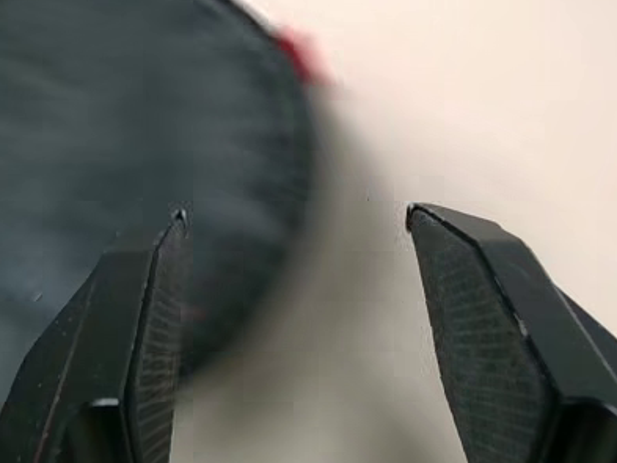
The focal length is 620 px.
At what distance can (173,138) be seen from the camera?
0.591ft

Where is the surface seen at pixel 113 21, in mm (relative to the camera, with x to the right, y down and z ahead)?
(-66, -72, 200)

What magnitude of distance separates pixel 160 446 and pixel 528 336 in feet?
0.144

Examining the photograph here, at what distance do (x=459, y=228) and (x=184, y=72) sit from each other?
0.422 feet

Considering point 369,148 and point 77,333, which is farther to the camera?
point 369,148

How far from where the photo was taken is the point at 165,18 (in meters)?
0.203

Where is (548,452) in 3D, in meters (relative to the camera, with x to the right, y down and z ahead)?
(0.024, 0.022, 0.068)

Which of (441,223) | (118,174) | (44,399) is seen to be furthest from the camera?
(118,174)

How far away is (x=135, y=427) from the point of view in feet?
0.210

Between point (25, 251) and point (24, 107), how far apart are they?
0.168 ft

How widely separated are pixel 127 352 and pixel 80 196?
11.2 cm

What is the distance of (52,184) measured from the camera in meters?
0.167

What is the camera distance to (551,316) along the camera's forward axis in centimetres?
7.3

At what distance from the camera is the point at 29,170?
0.169 meters

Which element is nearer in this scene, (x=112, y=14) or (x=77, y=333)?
(x=77, y=333)

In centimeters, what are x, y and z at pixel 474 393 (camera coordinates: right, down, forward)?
(2.1, 2.0, 8.2)

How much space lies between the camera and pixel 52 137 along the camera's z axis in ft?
0.574

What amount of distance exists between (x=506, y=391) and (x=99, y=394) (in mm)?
45

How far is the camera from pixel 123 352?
0.066 metres

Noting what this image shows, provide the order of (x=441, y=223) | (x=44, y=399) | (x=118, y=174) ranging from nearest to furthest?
(x=44, y=399)
(x=441, y=223)
(x=118, y=174)

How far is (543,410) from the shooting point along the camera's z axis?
0.067 meters

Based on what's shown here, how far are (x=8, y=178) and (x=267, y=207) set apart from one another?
0.245 ft
